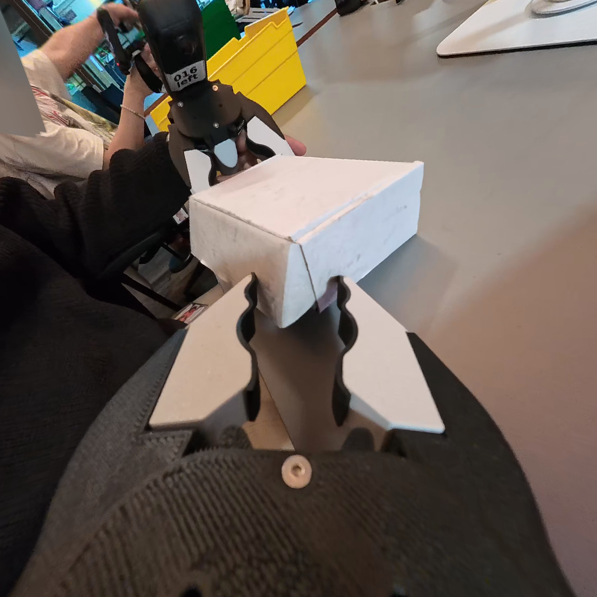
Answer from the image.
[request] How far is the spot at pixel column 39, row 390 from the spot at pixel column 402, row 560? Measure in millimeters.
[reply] About 281 millimeters.
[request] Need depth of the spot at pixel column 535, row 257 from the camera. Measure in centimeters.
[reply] Depth: 14.6 centimeters.
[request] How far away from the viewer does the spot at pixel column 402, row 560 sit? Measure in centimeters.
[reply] Around 4.0 centimeters.
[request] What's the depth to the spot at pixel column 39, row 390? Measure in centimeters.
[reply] Roughly 20.3 centimeters.
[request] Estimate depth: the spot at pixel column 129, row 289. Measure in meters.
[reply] Estimated at 1.694 meters.
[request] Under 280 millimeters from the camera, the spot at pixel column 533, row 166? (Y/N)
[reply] Y
